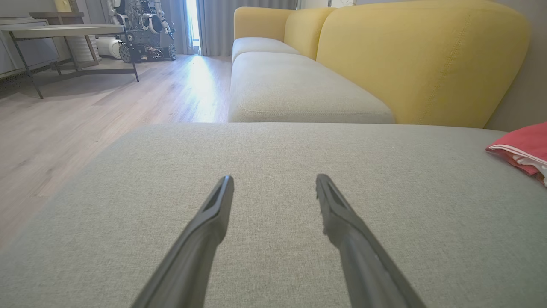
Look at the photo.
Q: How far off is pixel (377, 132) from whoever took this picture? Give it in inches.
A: 17.6 in
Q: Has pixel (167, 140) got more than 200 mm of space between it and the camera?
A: yes
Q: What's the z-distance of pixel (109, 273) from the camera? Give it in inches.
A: 7.3 in
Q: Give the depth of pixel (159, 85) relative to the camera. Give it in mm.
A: 1900 mm
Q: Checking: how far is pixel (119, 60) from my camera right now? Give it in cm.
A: 268.8 cm
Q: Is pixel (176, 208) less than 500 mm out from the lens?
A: yes
